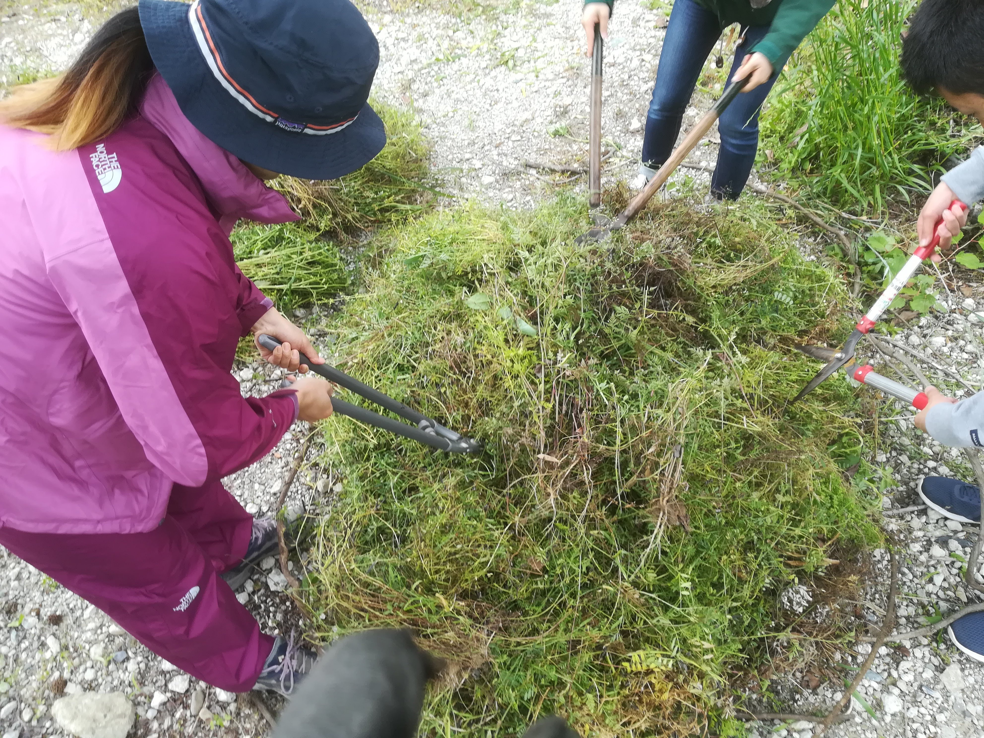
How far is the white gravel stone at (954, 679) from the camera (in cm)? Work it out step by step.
Edge pixels: (948, 666), (957, 691)
Actual size ~ 8.6 cm
Apparent size = sqrt((957 - 948)**2 + (691 - 666)**2) = 27 px
Focal length ~ 550 px
Depth = focal length * actual size / apparent size = 550 * 8.6 / 27 = 175.2 cm
